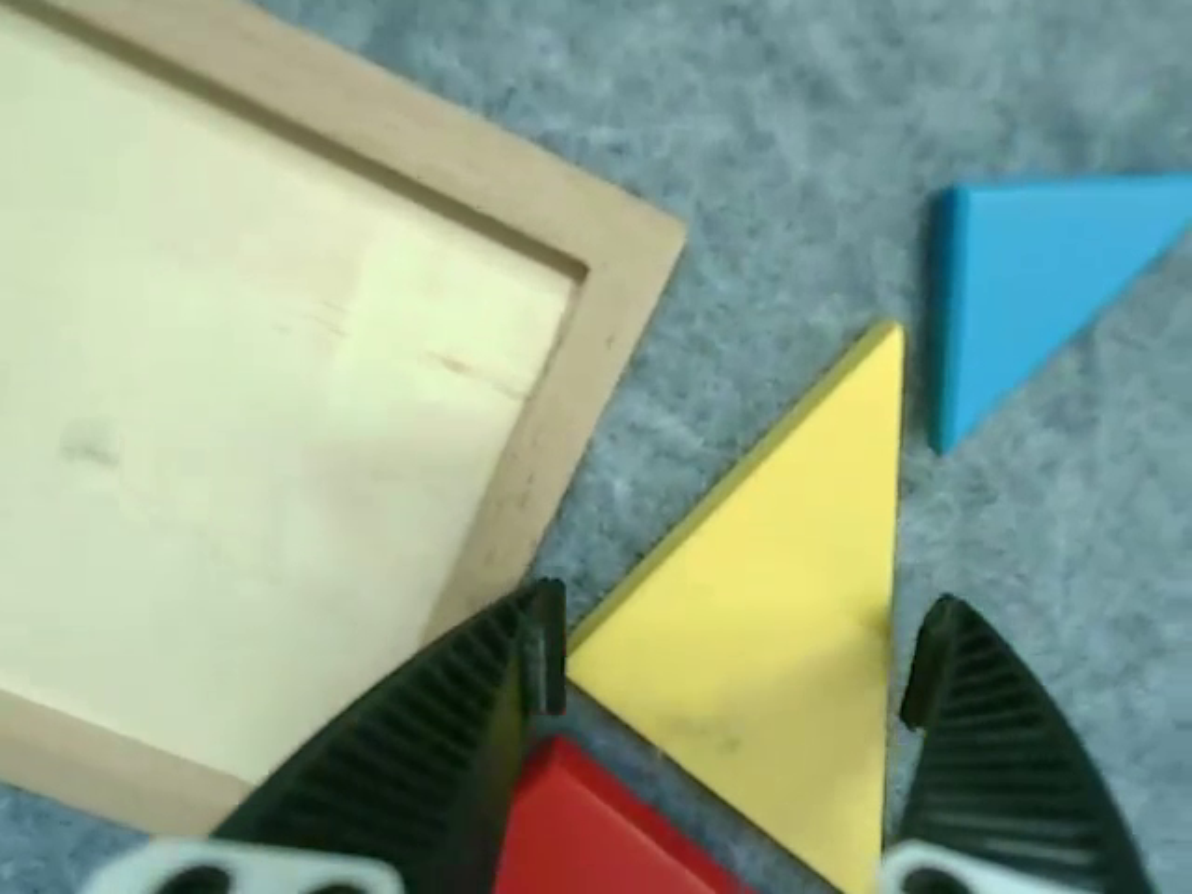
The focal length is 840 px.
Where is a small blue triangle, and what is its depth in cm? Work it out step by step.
Pixel: (1032, 256)
Endpoints: (951, 190), (1079, 329)
Span in pixels = √((1079 - 951)² + (329 - 190)²) = 189 px
Actual span ≈ 2.4 cm
Depth = focal length × actual span / span in pixels = 840 × 2.4 / 189 = 10.7 cm
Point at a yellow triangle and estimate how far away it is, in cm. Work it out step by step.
Pixel: (738, 650)
Endpoints: (610, 596), (887, 608)
Span in pixels = √((887 - 610)² + (608 - 596)²) = 277 px
Actual span ≈ 3.9 cm
Depth = focal length × actual span / span in pixels = 840 × 3.9 / 277 = 11.8 cm
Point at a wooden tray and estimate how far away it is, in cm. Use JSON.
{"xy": [321, 321], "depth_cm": 11.2}
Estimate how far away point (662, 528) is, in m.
0.12
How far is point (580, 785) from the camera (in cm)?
12.9
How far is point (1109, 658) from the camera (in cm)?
13.1
